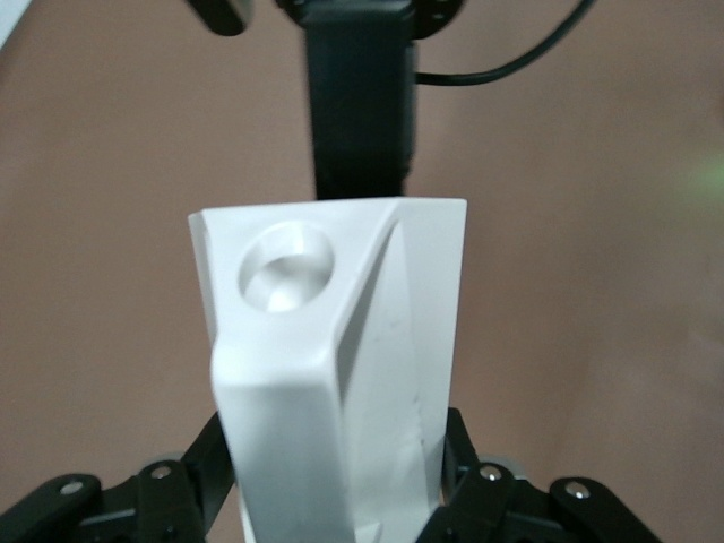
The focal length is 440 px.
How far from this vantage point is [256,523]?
0.492ft

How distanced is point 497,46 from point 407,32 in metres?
0.56

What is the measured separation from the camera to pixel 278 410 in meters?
0.13

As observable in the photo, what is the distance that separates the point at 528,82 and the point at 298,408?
0.61 meters

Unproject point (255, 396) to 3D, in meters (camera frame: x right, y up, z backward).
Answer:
(-0.031, -0.034, -0.124)

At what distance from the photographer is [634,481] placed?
0.54 metres

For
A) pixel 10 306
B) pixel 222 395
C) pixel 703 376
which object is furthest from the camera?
pixel 703 376

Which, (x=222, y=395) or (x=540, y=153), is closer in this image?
(x=222, y=395)

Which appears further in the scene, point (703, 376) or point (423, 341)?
point (703, 376)

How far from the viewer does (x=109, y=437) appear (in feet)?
1.66

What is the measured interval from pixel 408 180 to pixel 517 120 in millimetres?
174

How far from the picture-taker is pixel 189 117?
1.841 ft

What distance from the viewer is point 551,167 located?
1.922 ft

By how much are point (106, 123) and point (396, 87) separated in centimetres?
55.1

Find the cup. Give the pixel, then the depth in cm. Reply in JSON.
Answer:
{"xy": [339, 339], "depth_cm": 13.2}

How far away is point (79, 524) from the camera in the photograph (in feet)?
0.32

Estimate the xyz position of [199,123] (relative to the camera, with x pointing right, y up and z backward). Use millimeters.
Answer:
(-213, 196, -561)

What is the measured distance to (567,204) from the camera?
58.1 centimetres
